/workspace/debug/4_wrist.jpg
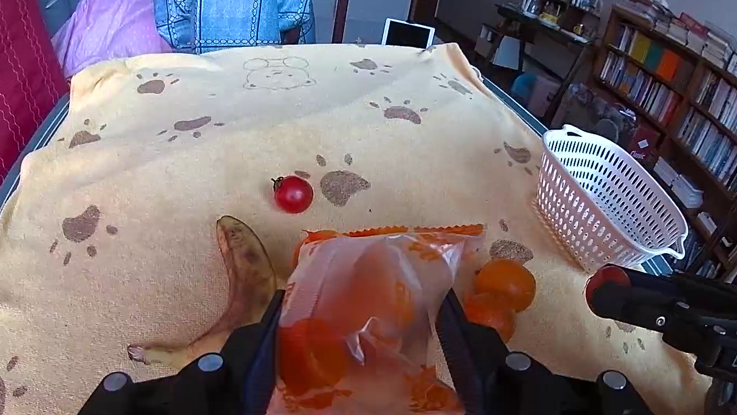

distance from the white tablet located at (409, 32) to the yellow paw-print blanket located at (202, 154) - 136 centimeters
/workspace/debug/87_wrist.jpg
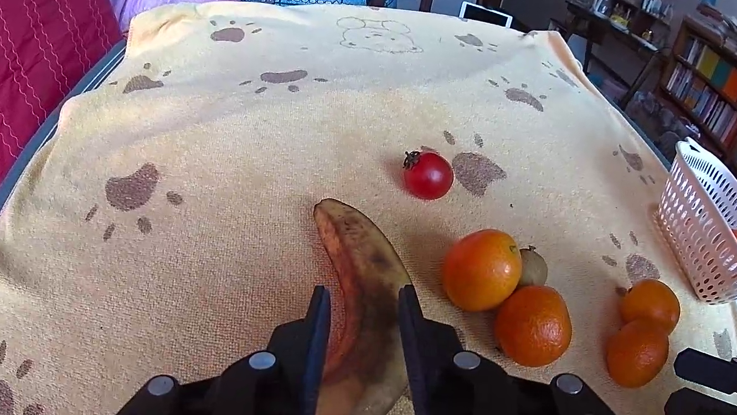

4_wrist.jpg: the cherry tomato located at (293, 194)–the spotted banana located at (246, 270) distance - 8 centimeters
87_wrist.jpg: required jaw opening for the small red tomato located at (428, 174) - 3 centimeters
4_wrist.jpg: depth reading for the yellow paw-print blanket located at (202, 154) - 28 centimeters
